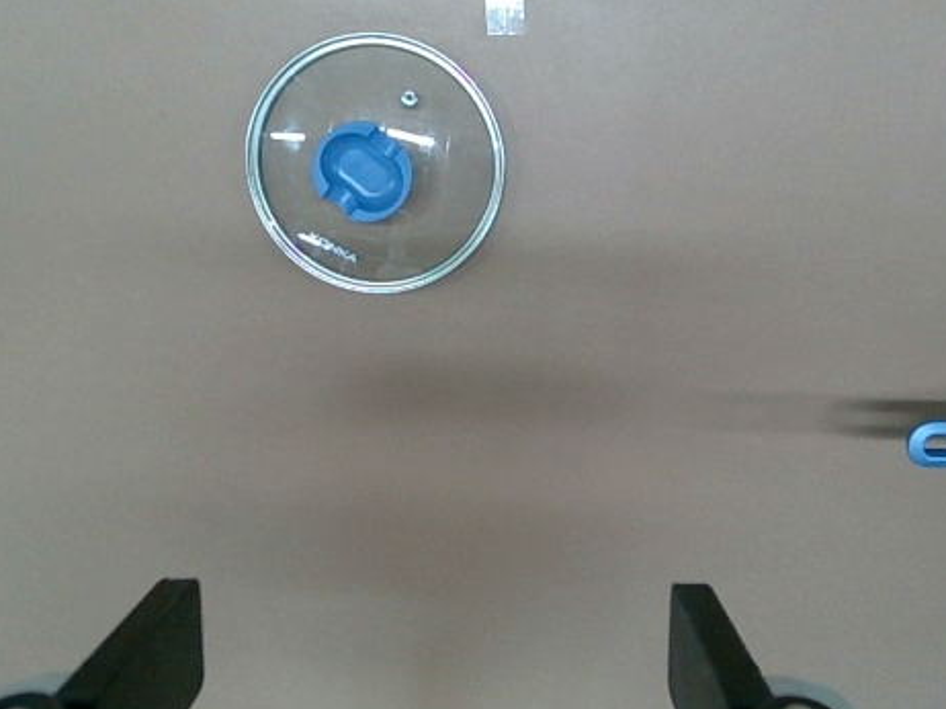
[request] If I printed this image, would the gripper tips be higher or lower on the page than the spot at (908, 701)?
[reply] Higher
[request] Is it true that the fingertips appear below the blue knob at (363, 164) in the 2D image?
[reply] Yes
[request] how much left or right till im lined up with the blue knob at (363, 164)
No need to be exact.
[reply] Left by 7 centimeters
